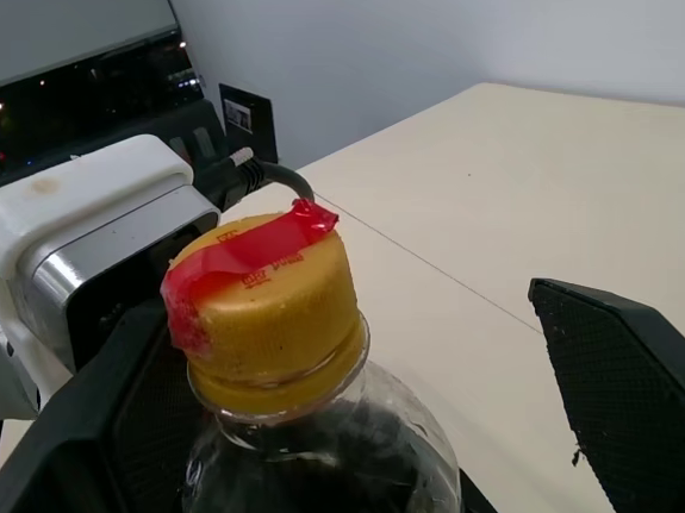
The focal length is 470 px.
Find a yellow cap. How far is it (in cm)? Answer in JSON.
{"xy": [285, 330], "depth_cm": 6.5}
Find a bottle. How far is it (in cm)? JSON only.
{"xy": [248, 330], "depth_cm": 6.4}
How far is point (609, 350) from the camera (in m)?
0.07
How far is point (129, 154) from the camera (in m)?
0.11
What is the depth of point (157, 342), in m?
0.07
